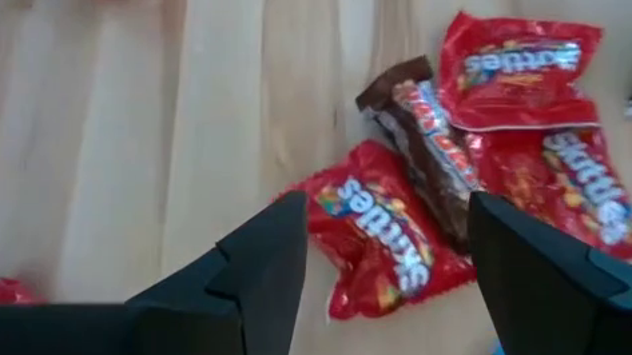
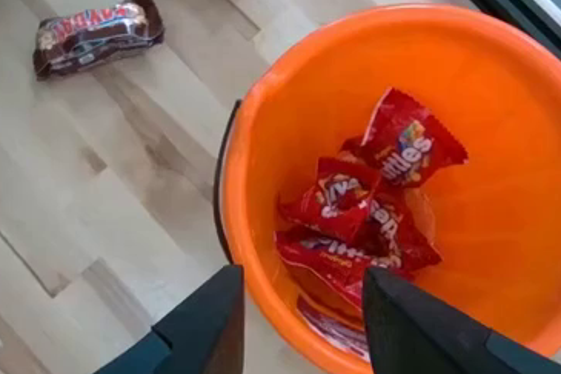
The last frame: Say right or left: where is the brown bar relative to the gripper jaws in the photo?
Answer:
Left.
